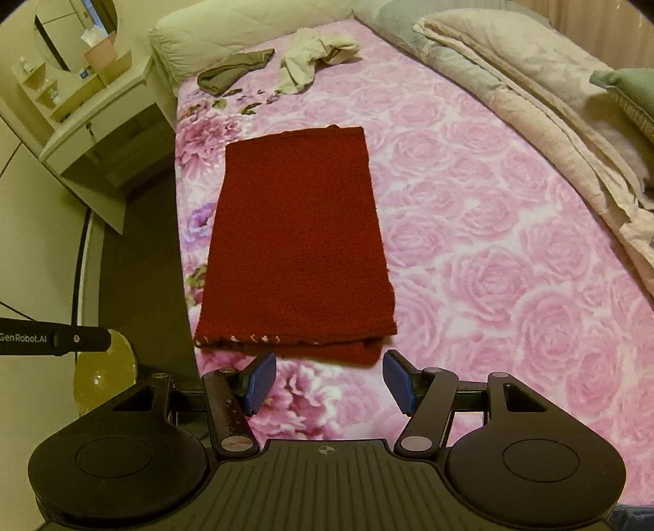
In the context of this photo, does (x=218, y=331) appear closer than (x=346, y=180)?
Yes

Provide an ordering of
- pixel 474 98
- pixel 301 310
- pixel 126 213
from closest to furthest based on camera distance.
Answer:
pixel 301 310
pixel 474 98
pixel 126 213

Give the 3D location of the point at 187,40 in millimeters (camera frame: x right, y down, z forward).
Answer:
(-555, -965, 839)

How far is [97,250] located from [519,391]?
1.80 metres

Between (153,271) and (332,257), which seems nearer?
(332,257)

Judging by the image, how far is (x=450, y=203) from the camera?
1.542ft

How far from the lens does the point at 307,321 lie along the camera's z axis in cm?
38.1

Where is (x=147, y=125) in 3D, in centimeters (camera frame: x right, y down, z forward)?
(-92.2, -80.8, 123.0)

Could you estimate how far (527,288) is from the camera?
0.38 meters

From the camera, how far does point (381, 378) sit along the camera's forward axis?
13.77 inches

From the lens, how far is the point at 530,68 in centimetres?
41.8

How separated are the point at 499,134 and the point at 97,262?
176.6 cm

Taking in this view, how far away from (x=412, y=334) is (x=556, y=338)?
21.4 cm

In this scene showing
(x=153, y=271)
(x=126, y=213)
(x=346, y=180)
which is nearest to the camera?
(x=346, y=180)

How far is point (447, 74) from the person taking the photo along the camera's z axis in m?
0.63

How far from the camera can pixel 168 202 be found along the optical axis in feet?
4.57

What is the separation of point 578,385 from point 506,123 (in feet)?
1.83

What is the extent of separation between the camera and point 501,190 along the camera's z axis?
463 mm

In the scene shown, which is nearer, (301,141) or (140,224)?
(301,141)

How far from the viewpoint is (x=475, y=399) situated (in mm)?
80

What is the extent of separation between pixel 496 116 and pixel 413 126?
0.708ft

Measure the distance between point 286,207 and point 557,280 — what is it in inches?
17.50

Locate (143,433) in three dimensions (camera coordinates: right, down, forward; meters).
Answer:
(-0.042, 0.035, 0.055)
